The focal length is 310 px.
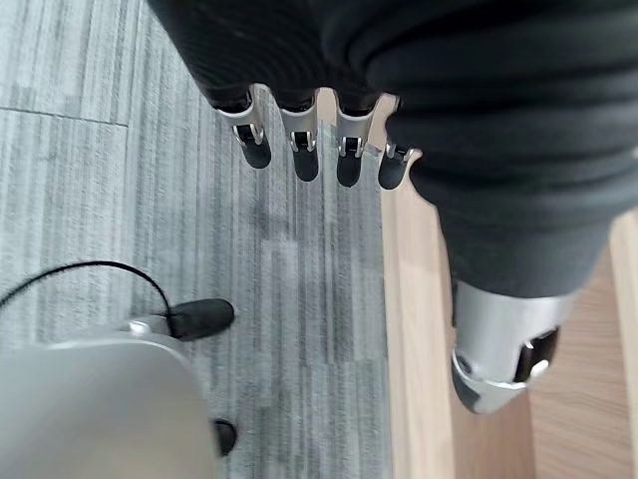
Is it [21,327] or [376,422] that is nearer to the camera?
[21,327]

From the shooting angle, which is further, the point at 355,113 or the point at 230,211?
the point at 230,211

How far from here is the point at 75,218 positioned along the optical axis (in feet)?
1.643

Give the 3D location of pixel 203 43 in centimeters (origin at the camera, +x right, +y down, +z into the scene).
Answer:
(-2.7, -4.8, 7.0)

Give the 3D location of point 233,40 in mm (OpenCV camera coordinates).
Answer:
(-20, -46, 67)

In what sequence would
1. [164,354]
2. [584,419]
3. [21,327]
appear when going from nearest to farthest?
[164,354] < [21,327] < [584,419]

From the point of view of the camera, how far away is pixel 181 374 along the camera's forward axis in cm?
19.0

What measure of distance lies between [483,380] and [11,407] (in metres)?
0.176

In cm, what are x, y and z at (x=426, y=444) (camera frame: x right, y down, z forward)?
(19.4, 36.4, 60.4)

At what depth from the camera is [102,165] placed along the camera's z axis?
0.523 metres

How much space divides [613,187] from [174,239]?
59.1 cm

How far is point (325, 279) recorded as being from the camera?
2.117ft

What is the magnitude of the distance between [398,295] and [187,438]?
51.6 centimetres

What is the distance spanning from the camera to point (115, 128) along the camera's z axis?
0.536 m

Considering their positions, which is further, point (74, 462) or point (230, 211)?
point (230, 211)

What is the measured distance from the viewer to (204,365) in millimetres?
543

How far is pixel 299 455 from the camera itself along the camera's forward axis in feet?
1.909

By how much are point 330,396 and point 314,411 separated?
4.1 centimetres

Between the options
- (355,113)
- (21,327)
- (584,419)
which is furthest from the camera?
(584,419)

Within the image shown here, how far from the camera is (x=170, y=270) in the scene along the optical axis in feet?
1.776

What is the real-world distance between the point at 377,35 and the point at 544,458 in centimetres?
91.8

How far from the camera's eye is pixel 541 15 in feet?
0.126

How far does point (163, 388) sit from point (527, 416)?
0.806 meters
